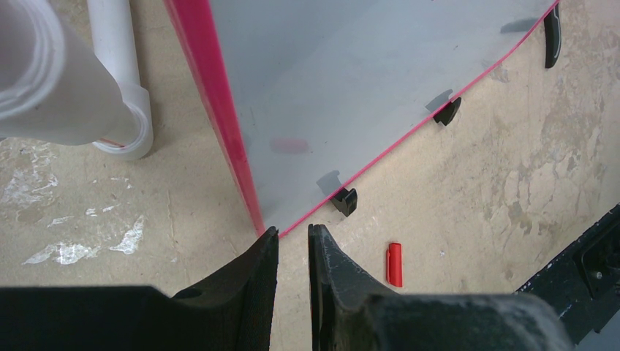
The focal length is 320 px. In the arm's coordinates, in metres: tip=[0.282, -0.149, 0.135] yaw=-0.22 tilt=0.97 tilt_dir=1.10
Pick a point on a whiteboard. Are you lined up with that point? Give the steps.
Whiteboard: at (351, 88)
Going straight down, the gripper lands at: (253, 218)
Gap right in the image: about 0.010 m
Gap up in the image: about 0.057 m
Image right, in the arm's axes = (cos(yaw), sin(yaw)) = (cos(-0.22), sin(-0.22)) = (0.976, -0.218)
Image up, in the arm's axes = (-sin(yaw), cos(yaw)) = (0.218, 0.976)
Move = gap right * image right + gap up * image up = 0.010 * (0.976, -0.218) + 0.057 * (0.218, 0.976) = (0.022, 0.053) m
New position = tip + move = (0.282, -0.149) + (0.022, 0.053) = (0.304, -0.096) m
Length of the move = sqrt(0.022^2 + 0.053^2) = 0.057 m
Lined up (within 0.02 m)? 0.057 >= 0.02, so no
